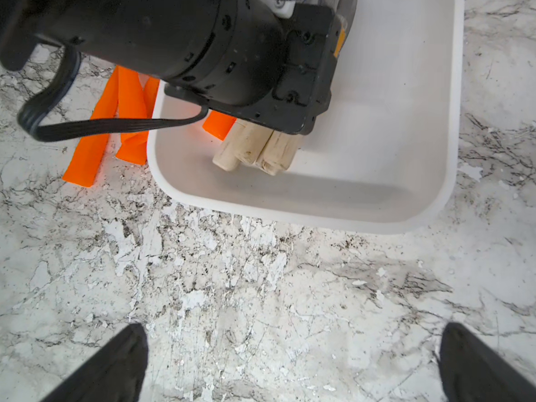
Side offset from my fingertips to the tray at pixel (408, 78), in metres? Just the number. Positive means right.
0.122

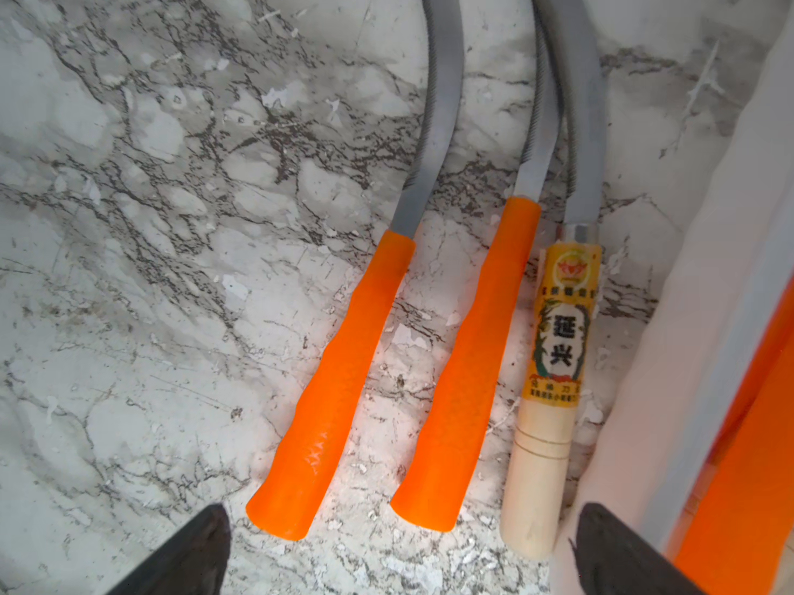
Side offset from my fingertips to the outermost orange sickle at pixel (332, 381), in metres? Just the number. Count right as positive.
-0.029

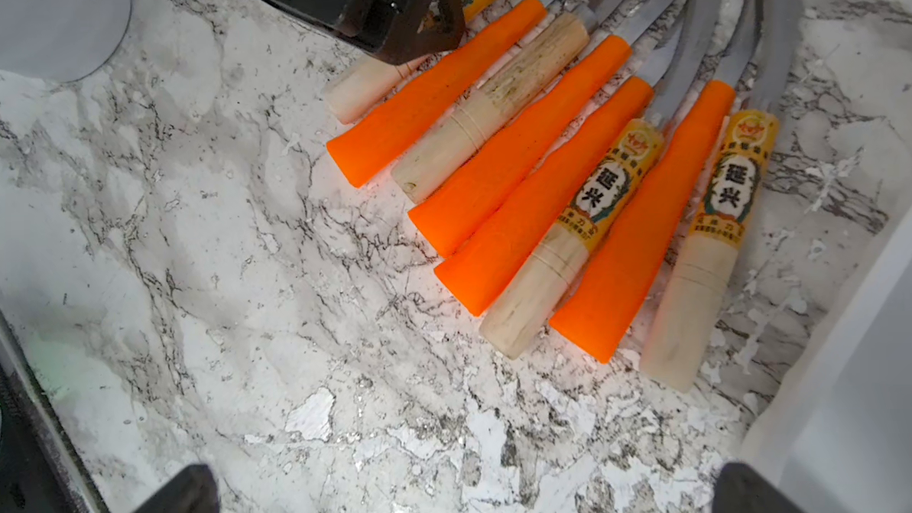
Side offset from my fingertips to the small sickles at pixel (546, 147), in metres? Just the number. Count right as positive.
0.050

